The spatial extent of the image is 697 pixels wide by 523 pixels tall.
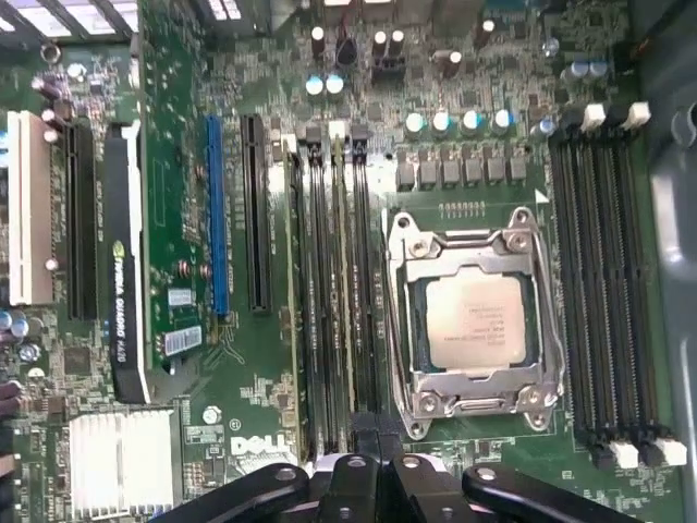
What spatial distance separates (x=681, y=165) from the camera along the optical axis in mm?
191

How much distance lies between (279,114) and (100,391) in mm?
153

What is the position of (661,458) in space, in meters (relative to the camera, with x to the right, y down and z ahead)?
(0.131, 0.079, 0.178)

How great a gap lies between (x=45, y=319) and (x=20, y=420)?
0.153 ft

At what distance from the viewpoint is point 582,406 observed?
0.633 ft

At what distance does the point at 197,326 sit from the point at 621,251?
191 mm

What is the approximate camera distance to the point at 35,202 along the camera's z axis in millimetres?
189

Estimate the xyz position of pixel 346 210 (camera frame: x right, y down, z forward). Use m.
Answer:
(0.000, -0.026, 0.200)

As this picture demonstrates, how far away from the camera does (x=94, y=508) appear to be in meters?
0.184

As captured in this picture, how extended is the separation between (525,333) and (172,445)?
16.3 cm

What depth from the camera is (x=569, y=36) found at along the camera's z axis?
0.681ft

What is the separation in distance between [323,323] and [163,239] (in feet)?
0.268

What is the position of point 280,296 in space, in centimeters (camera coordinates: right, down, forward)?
(-3.0, 1.3, 19.9)

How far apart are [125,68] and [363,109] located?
0.116 meters

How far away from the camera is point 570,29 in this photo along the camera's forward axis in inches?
8.18

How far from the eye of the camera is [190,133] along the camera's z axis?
16.9 centimetres

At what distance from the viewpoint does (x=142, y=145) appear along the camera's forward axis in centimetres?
13.2

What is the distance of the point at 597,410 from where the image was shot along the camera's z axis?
0.193 m
